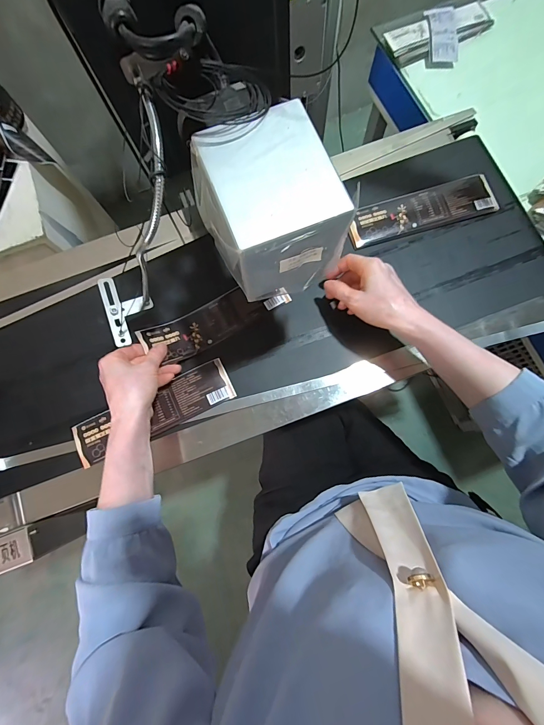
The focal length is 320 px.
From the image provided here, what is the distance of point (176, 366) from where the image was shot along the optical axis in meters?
0.47

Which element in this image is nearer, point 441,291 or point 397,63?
point 441,291

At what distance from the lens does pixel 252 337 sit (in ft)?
1.63

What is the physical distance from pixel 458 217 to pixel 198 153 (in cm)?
43.9

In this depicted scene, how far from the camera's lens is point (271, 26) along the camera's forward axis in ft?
0.93

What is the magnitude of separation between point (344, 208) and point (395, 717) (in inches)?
12.82

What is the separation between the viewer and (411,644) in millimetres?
219

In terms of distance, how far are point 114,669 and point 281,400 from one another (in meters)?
0.33

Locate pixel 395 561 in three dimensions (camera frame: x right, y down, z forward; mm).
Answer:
(112, 179, 292)

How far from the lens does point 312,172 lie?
252 mm

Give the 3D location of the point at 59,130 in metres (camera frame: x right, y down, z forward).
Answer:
(-0.593, -0.649, 0.905)

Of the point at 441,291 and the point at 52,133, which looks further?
the point at 52,133

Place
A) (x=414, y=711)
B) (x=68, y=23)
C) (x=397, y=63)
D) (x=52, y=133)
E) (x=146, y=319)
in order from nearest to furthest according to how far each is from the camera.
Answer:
(x=414, y=711) → (x=68, y=23) → (x=146, y=319) → (x=397, y=63) → (x=52, y=133)

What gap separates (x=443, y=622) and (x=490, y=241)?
0.52m

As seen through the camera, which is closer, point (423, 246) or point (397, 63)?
point (423, 246)

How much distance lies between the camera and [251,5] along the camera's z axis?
0.26 metres

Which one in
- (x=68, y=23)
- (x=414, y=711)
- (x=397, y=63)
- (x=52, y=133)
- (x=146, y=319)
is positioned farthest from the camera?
(x=52, y=133)

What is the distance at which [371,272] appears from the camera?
41.3 centimetres

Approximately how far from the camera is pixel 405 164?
546 mm

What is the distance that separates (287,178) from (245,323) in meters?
0.27

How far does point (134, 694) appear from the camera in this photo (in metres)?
0.26

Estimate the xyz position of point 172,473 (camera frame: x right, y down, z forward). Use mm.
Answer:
(-334, 371, 1082)

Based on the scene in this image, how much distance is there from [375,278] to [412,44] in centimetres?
63.5
